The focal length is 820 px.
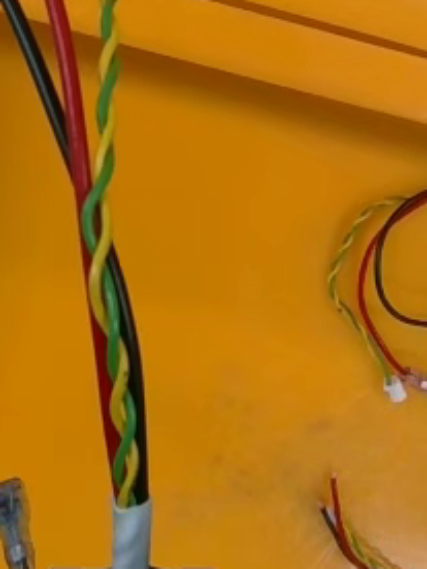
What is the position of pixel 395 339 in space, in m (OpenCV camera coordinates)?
(0.061, 0.018, 0.286)

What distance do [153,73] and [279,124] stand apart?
0.143ft

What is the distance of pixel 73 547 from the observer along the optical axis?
1.015 ft

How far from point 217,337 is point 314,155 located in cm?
7.0

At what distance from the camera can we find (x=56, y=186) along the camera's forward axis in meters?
0.264

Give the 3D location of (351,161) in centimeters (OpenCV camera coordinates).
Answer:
(4.4, -4.0, 26.6)

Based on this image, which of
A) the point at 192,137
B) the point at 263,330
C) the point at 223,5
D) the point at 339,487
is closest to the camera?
the point at 223,5

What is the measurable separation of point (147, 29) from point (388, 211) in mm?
116

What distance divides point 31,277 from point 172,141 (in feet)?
0.218

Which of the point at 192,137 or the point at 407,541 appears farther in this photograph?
the point at 407,541

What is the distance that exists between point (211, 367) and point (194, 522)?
6.1cm

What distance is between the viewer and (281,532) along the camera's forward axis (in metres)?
0.310

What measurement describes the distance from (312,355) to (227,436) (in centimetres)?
4.2

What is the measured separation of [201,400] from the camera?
11.46 inches

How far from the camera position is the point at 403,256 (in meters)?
0.277

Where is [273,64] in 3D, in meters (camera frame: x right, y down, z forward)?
(0.014, -0.052, 0.192)

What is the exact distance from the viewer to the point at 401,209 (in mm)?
267

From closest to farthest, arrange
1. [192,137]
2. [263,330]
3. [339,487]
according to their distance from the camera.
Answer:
[192,137] < [263,330] < [339,487]

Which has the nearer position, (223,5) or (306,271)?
(223,5)

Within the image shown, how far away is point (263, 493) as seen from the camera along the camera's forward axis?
30.4cm

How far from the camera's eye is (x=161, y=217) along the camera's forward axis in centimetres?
26.9

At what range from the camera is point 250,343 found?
0.934 ft

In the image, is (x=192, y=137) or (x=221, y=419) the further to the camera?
(x=221, y=419)
